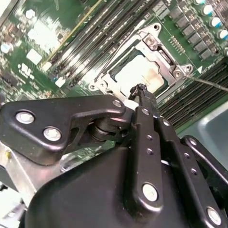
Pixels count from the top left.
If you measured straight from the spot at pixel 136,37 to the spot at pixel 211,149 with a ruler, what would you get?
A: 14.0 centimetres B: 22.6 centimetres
A: 14.0 centimetres
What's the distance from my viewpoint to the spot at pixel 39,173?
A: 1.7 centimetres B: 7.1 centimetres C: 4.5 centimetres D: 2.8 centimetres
B: 7.1 centimetres
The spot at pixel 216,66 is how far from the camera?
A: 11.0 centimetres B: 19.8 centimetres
B: 19.8 centimetres
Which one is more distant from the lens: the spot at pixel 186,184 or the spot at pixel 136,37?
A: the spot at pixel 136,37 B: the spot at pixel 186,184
A: the spot at pixel 136,37
